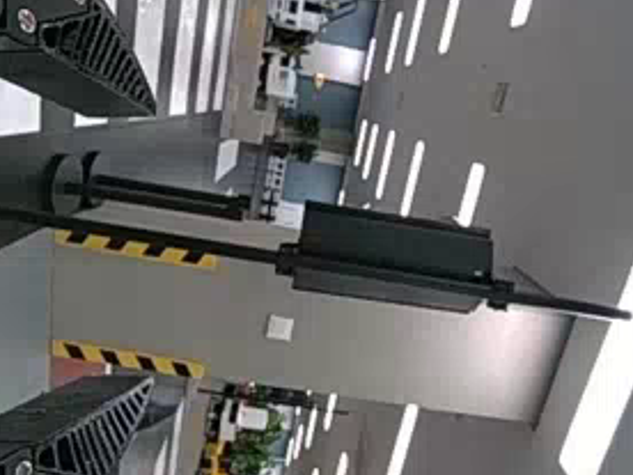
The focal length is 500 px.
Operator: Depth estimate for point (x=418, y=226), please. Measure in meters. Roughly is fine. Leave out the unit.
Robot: 1.79
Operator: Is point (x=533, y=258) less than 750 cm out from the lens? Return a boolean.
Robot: True
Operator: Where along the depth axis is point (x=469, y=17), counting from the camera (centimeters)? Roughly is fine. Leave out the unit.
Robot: 518
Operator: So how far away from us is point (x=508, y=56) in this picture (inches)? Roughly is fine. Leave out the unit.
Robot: 157
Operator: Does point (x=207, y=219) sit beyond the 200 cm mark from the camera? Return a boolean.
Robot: True
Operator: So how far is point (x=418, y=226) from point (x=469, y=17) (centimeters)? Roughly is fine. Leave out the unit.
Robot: 427
